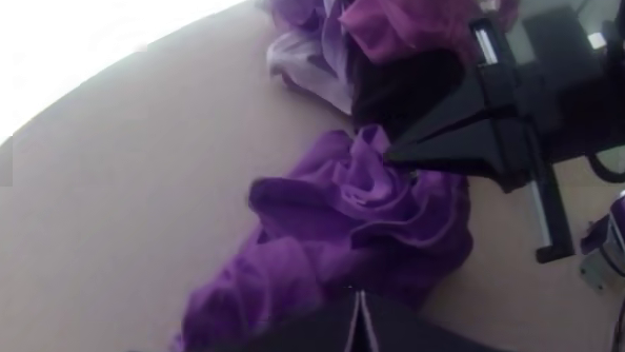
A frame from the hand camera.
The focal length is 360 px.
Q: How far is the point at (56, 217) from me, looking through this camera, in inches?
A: 11.6 in
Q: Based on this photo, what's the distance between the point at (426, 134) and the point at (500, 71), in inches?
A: 2.4 in
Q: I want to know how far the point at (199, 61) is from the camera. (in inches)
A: 17.9 in
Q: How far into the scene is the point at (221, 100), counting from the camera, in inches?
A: 16.5 in
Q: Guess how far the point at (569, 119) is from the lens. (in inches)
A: 6.2 in
